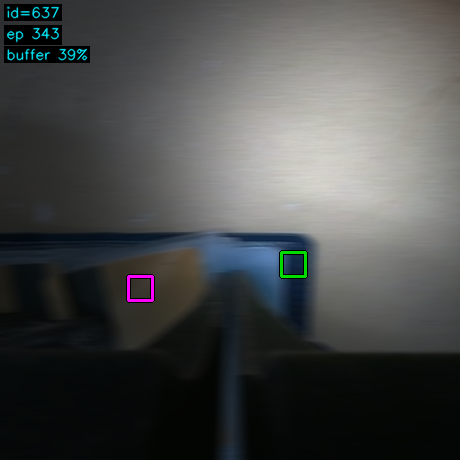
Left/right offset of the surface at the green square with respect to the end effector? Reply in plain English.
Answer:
The left/right gap between the gripper fingers and the surface at the green square measures 2.4 centimetres right.
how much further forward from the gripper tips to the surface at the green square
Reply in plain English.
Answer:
To be level with the surface at the green square, the gripper must still advance 0.7 centimetres.
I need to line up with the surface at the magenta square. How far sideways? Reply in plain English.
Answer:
With respect to the gripper tips, the lateral displacement of the surface at the magenta square is 3.2 centimetres left.
